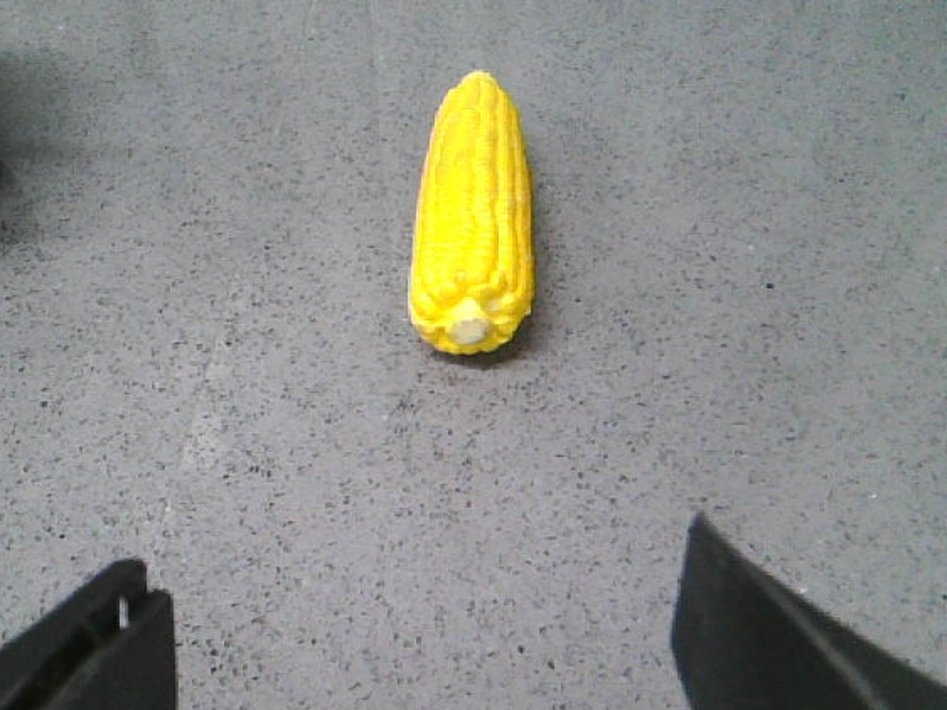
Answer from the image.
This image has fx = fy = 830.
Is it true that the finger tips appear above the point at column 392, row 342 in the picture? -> no
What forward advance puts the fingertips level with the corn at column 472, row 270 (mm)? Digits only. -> 206
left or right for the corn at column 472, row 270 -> right
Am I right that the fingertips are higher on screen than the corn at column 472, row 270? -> no
